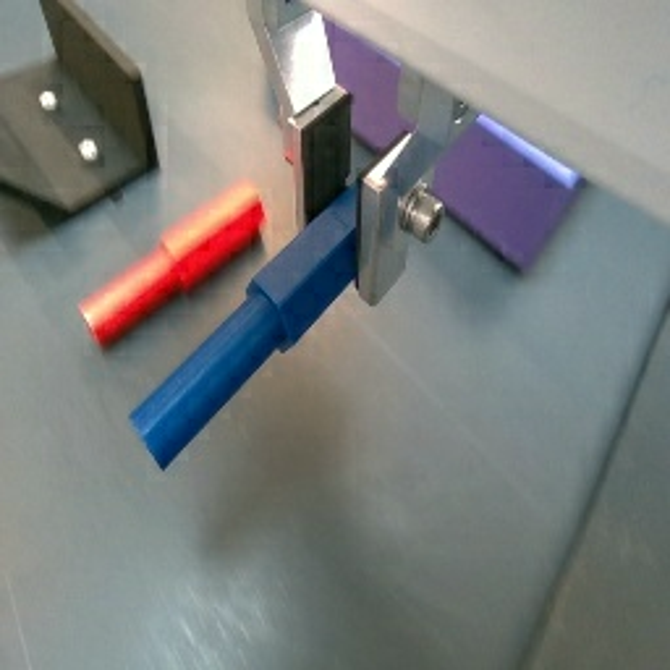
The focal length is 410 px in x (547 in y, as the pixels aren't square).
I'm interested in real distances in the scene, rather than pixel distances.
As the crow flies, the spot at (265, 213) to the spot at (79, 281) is 0.11 metres.
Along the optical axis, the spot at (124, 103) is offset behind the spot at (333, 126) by 0.09 metres.
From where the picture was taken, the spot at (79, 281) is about 0.21 metres away.
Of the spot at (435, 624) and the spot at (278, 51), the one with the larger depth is the spot at (435, 624).
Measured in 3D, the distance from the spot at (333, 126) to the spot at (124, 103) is 0.16 metres.
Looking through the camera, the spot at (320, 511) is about 0.17 metres away.
